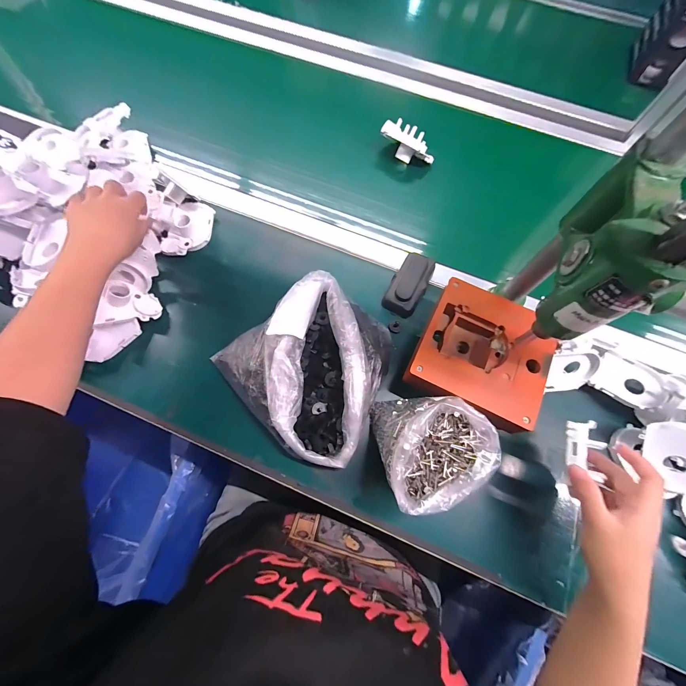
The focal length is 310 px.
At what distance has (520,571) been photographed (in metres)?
0.373

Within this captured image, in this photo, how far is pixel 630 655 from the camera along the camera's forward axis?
0.845 feet

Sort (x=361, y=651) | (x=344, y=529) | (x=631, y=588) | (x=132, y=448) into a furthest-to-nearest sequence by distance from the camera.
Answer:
1. (x=132, y=448)
2. (x=344, y=529)
3. (x=631, y=588)
4. (x=361, y=651)

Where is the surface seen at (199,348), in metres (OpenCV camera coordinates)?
(-0.203, 0.008, 0.435)

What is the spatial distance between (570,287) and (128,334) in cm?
51.8

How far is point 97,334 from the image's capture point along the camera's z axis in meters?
0.407

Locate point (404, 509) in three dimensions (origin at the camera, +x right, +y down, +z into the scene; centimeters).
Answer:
(6.0, 16.1, 29.6)

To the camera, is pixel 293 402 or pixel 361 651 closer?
pixel 361 651

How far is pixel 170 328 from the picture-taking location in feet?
1.454

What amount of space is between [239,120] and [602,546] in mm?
1459

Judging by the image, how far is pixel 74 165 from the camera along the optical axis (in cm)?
47.8

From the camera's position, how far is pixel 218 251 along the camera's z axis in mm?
493

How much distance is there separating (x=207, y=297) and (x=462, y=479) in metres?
0.421

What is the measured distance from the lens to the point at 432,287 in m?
0.485

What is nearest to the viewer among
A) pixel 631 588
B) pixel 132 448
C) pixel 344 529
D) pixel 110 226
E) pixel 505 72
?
pixel 631 588

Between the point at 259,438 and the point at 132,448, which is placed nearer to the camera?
the point at 259,438

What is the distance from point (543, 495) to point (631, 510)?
0.113 m

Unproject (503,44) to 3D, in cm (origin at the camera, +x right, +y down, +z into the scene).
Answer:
(78.1, -145.0, 148.8)

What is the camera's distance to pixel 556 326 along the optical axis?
26.5 centimetres

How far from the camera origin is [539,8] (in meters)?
1.323

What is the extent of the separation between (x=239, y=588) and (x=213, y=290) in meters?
0.385

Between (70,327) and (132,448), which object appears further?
(132,448)

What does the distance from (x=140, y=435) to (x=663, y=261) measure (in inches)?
37.09
